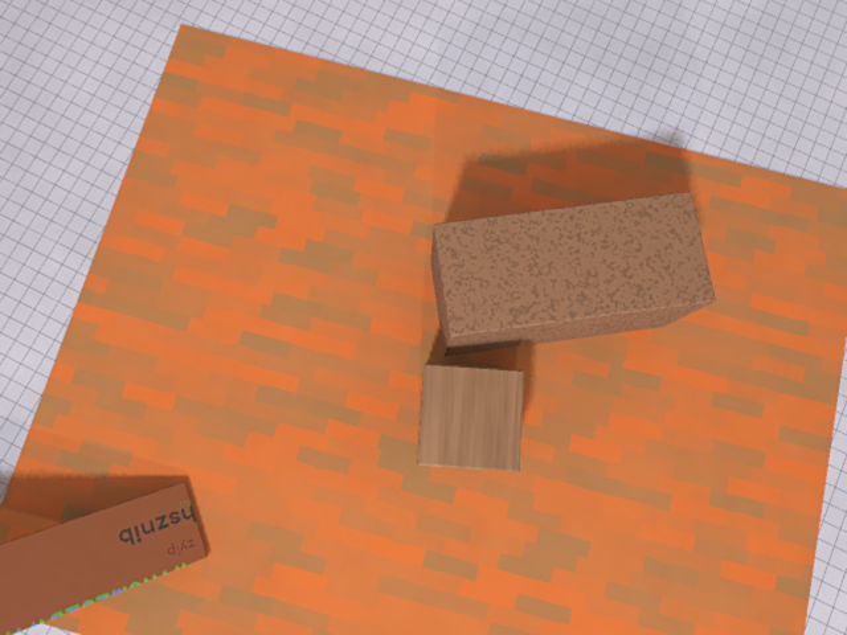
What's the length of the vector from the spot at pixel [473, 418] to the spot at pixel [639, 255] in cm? 11.4
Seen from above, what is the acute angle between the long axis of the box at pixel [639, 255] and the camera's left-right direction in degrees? 8
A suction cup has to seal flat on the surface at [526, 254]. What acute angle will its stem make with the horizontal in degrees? 90
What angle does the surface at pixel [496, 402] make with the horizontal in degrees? 0
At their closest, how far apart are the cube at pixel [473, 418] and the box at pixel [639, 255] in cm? 1.1
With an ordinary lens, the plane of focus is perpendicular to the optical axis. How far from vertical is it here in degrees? 79
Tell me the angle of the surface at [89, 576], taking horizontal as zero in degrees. 23
